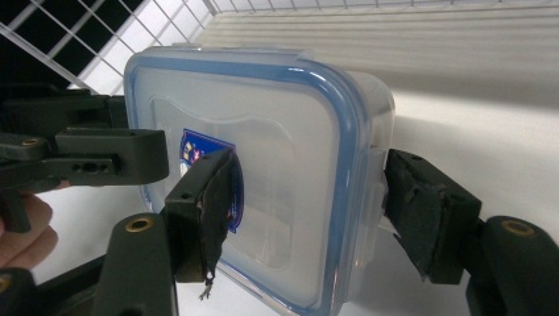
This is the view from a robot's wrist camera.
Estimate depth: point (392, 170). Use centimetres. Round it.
9cm.

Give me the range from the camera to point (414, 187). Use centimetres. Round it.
Approximately 8cm.

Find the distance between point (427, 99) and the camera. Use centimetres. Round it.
About 16cm from the camera.

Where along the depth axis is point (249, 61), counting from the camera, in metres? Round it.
The depth is 0.09m.

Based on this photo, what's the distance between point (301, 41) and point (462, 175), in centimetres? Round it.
Approximately 16cm.

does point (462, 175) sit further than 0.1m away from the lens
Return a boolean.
True

